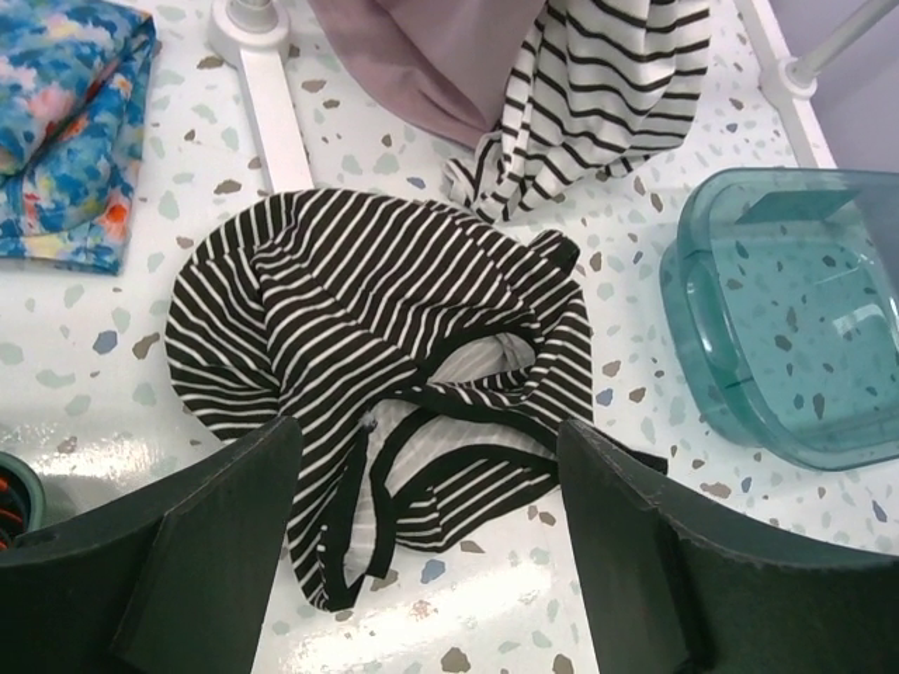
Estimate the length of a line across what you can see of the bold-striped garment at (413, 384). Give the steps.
Real size ≈ 24.6 cm
Opposite edges: (302, 192), (491, 517)
Apparent size = sqrt((491 - 302)^2 + (517 - 192)^2) = 376 px
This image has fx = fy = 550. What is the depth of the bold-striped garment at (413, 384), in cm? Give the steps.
Depth = focal length * real size / apparent size = 550 * 24.6 / 376 = 36.0 cm
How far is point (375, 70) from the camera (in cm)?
45.2
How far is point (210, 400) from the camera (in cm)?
29.8
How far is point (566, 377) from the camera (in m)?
0.347
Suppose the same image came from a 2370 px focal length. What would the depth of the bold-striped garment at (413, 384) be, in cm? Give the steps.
Depth = focal length * real size / apparent size = 2370 * 24.6 / 376 = 155.1 cm
